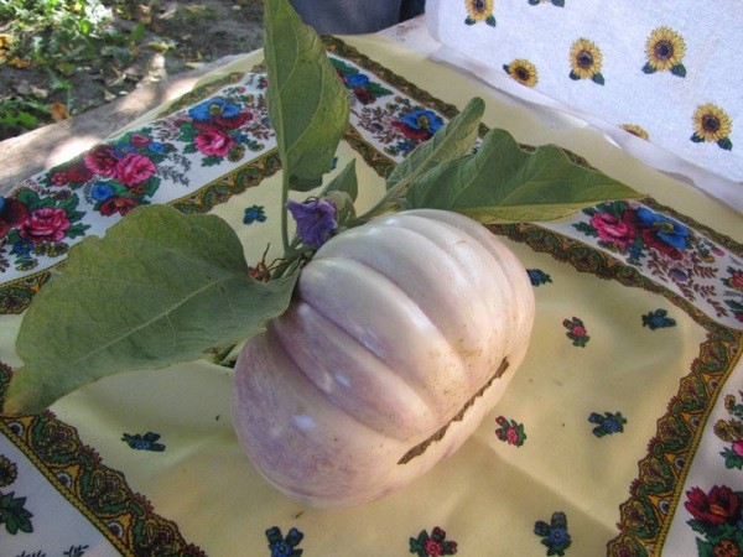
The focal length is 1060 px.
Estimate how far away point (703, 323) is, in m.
0.654
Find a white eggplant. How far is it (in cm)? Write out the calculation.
Pixel: (383, 358)
Endpoints: (264, 474), (499, 241)
Size in pixels = √((499 - 264)² + (474 - 241)²) = 331 px
Actual size ≈ 15.2 cm
Distance from the camera = focal length · actual size / size in pixels = 1060 · 15.2 / 331 = 48.7 cm
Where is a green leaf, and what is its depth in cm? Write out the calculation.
Pixel: (513, 185)
Endpoints: (411, 185), (639, 194)
Size in pixels = √((639 - 411)² + (194 - 185)²) = 228 px
Actual size ≈ 11.4 cm
Distance from the camera = focal length · actual size / size in pixels = 1060 · 11.4 / 228 = 53.0 cm
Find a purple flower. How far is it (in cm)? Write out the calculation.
Pixel: (313, 220)
Endpoints: (305, 202), (325, 241)
Size in pixels = √((325 - 305)² + (241 - 202)²) = 44 px
Actual size ≈ 2.2 cm
Distance from the camera = focal length · actual size / size in pixels = 1060 · 2.2 / 44 = 53.0 cm
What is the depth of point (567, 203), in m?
0.522
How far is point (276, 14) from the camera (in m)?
0.519
